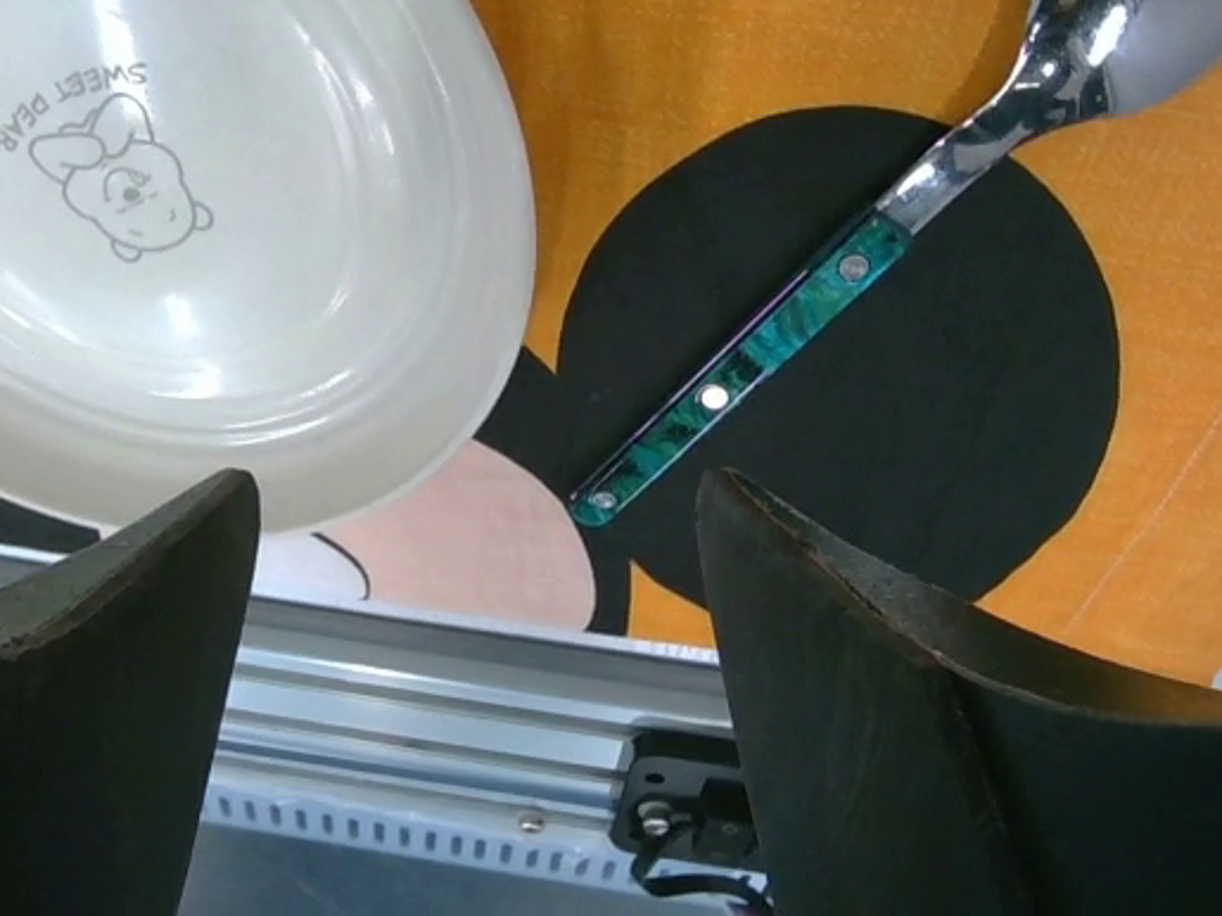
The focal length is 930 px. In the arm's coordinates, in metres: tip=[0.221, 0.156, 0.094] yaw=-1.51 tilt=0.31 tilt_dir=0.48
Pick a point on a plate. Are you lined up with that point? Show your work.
Plate: pixel (136, 174)
Spot straight below the gripper: (511, 310)
Offset right in the picture ≈ -0.089 m
Offset up in the picture ≈ 0.015 m
Picture right, in the arm's axes = (cos(yaw), sin(yaw)) = (cos(-1.51), sin(-1.51)) = (0.061, -0.998)
Picture up, in the arm's axes = (-sin(yaw), cos(yaw)) = (0.998, 0.061)
Move = offset right · picture right + offset up · picture up = -0.089 · (0.061, -0.998) + 0.015 · (0.998, 0.061) = (0.010, 0.090) m
Goal = tip + move = (0.221, 0.156) + (0.010, 0.090) = (0.231, 0.246) m
Distance to move = √(0.010² + 0.090²) = 0.091 m
Lined up (within 0.02 m)? 0.091 ≥ 0.02, so no
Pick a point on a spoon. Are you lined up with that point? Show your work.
Spoon: pixel (1144, 1)
Spot straight below the gripper: (511, 310)
Offset right in the picture ≈ 0.110 m
Offset up in the picture ≈ 0.063 m
Picture right, in the arm's axes = (cos(yaw), sin(yaw)) = (cos(-1.51), sin(-1.51)) = (0.061, -0.998)
Picture up, in the arm's axes = (-sin(yaw), cos(yaw)) = (0.998, 0.061)
Move = offset right · picture right + offset up · picture up = 0.110 · (0.061, -0.998) + 0.063 · (0.998, 0.061) = (0.070, -0.106) m
Goal = tip + move = (0.221, 0.156) + (0.070, -0.106) = (0.291, 0.050) m
Distance to move = √(0.070² + (-0.106)²) = 0.127 m
Lined up (within 0.02 m)? 0.127 ≥ 0.02, so no
